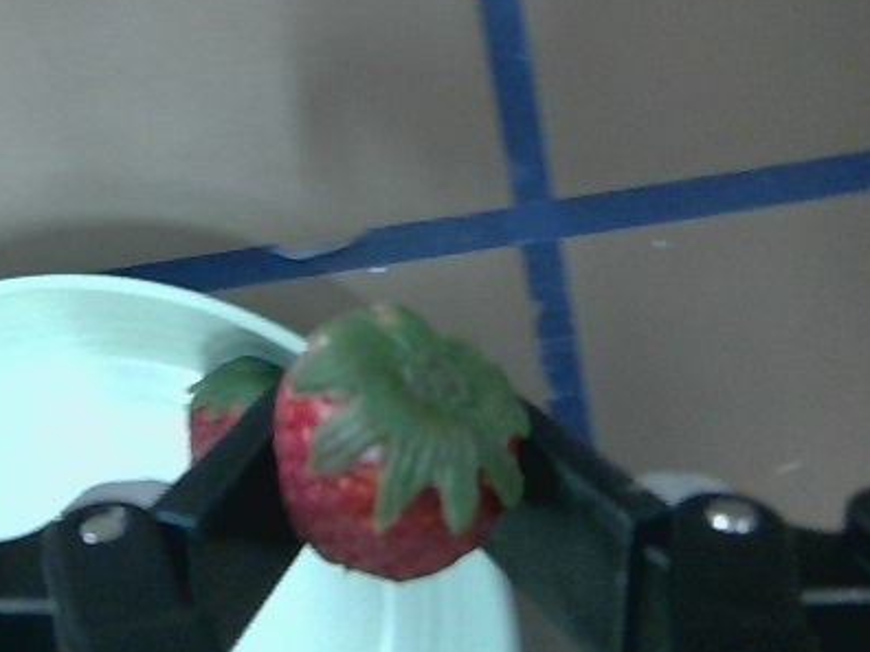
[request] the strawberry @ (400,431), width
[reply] Approx. 3.3 cm.
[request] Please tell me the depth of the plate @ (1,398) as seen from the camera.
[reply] Approx. 25.8 cm.
